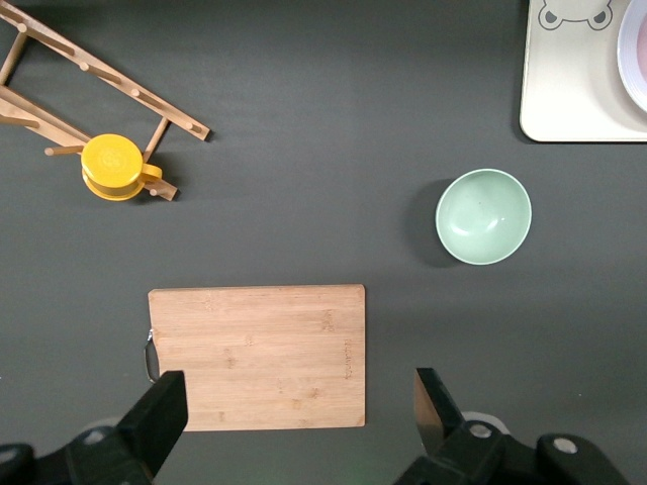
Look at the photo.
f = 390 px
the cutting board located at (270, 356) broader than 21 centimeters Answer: yes
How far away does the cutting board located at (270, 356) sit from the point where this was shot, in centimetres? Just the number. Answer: 61.4
